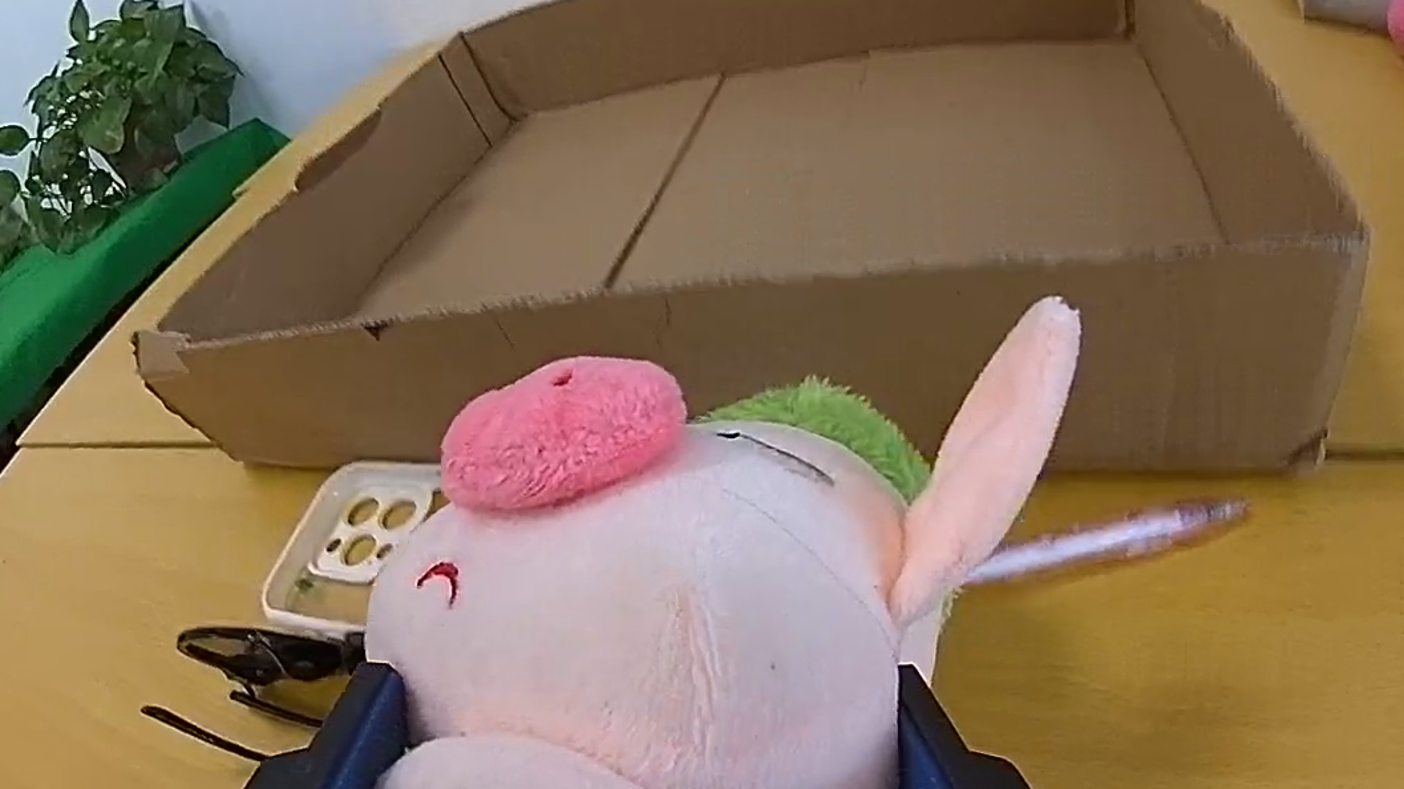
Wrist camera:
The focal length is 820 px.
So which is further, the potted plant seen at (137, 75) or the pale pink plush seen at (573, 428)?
potted plant

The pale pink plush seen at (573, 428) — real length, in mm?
36

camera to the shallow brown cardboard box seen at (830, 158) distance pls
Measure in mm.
369

